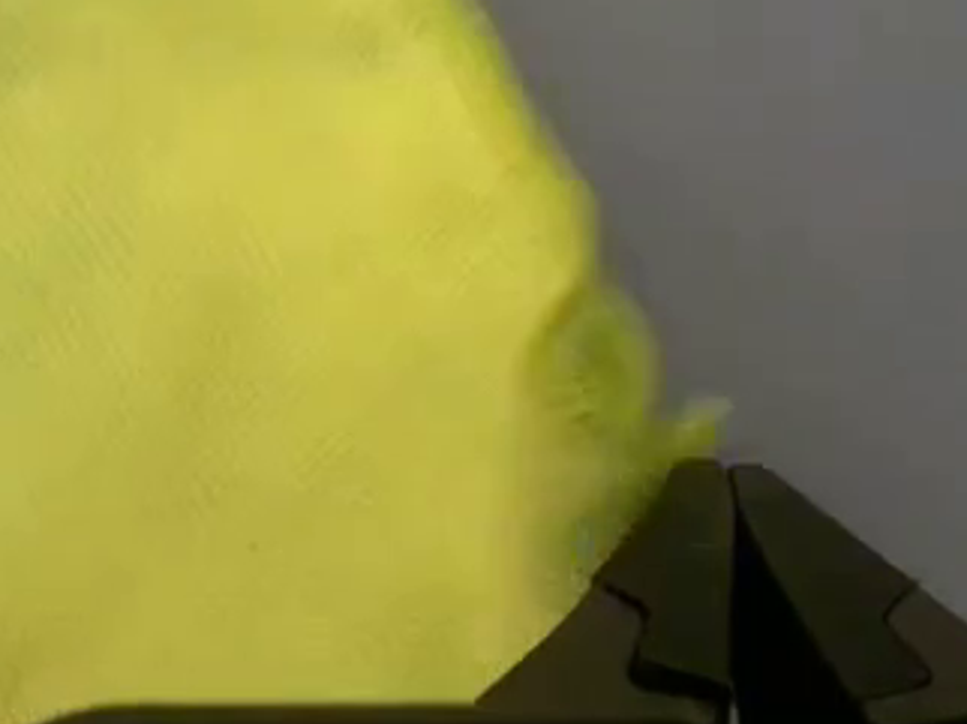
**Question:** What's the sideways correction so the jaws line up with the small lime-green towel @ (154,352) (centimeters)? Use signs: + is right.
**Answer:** -7.5

